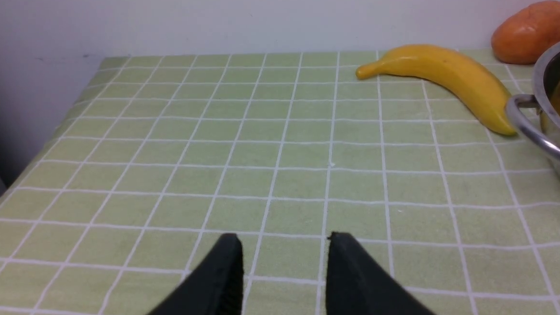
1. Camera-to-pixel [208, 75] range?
52.1 cm
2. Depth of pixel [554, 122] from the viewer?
28.1 cm
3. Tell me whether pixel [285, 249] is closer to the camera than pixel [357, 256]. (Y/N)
N
